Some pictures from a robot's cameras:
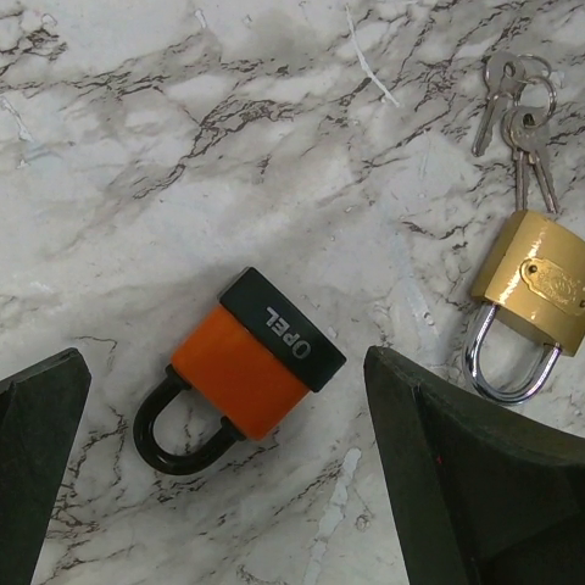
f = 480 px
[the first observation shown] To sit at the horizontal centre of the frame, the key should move left.
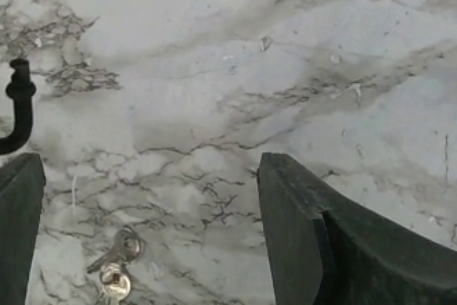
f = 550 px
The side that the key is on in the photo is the left.
